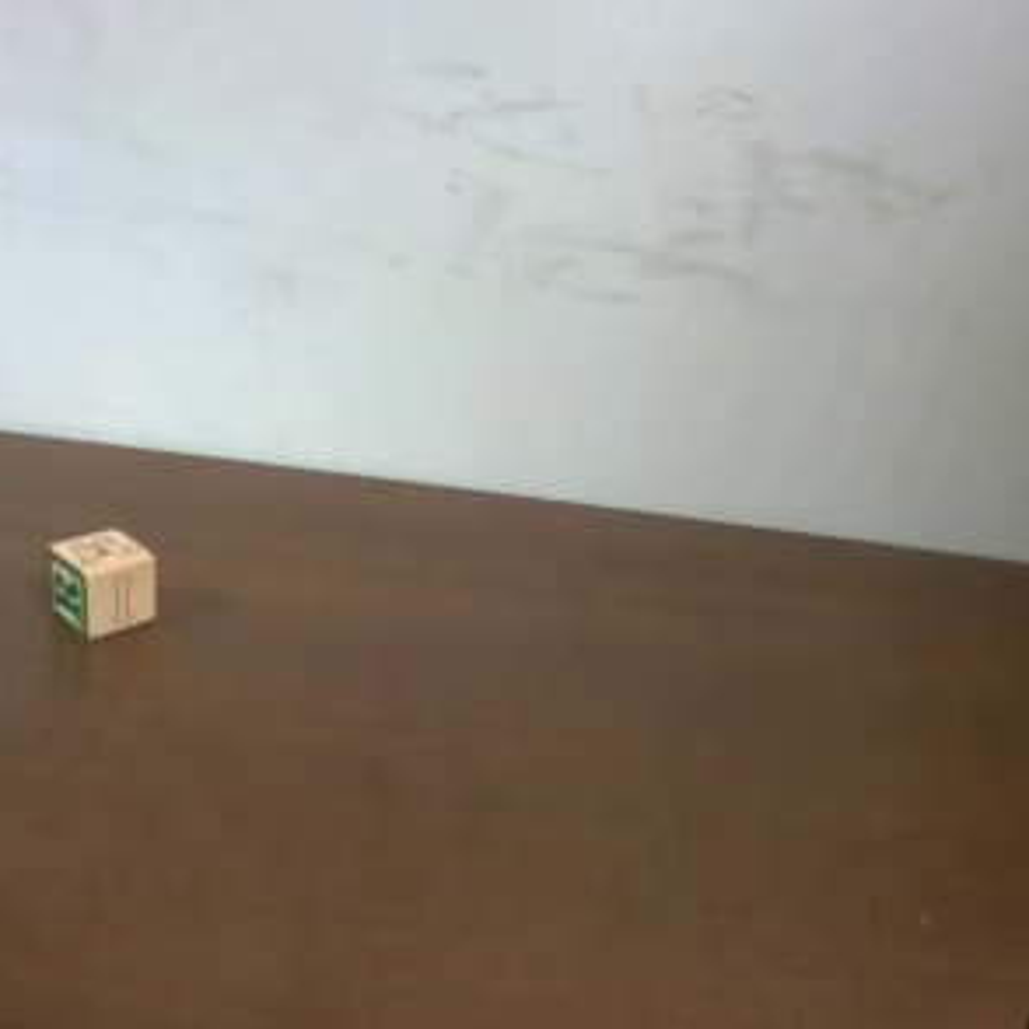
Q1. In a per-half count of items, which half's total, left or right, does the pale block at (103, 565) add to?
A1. Left

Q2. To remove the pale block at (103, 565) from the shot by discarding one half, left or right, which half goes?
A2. Left

